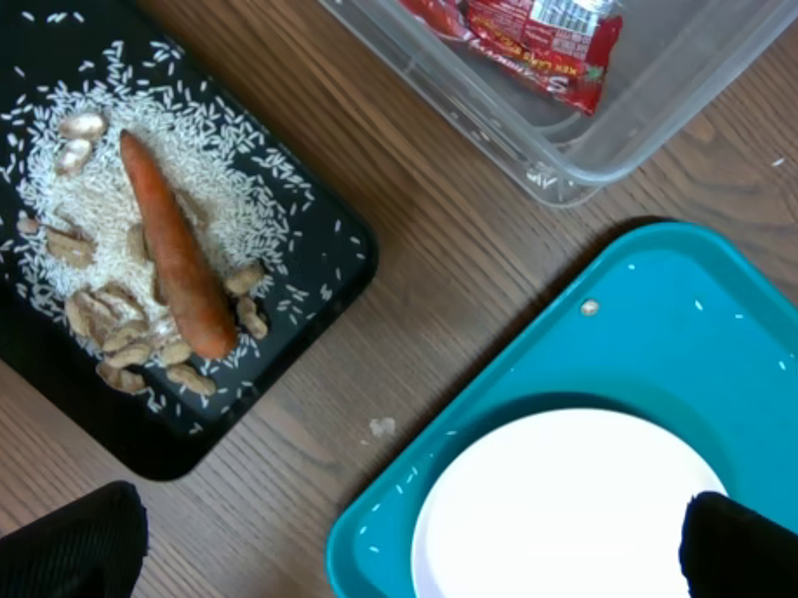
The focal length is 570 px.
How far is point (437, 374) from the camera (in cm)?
32.9
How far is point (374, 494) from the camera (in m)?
0.334
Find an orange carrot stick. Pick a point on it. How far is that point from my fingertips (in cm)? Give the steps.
Where the fingertips would meet: pixel (411, 515), depth ≈ 9.5 cm
Orange carrot stick: pixel (188, 279), depth ≈ 30.0 cm
Ahead = object depth - fingertip depth = 30.0 - 9.5 = 20.5 cm
Right of the fingertips ≈ -12.0 cm
Down from the fingertips ≈ -5.3 cm
Straight-line distance = √(ahead² + right² + down²) = √(20.5² + (-12.0)² + (-5.3)²) = 24.3 cm
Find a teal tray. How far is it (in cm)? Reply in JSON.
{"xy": [698, 355], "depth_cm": 31.8}
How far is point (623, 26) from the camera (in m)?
0.291
